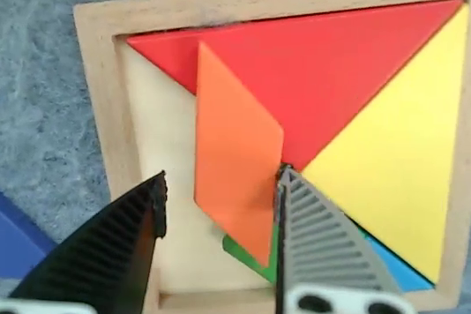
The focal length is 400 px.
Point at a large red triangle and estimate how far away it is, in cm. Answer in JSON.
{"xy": [331, 66], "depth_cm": 11.8}
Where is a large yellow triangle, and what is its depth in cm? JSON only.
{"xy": [391, 161], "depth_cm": 12.7}
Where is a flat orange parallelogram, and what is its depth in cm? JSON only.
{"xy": [237, 145], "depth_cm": 12.1}
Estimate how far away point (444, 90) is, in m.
0.120
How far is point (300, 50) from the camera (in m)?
0.117
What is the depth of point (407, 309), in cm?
7.3
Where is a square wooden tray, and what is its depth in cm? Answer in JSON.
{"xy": [96, 92], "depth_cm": 12.3}
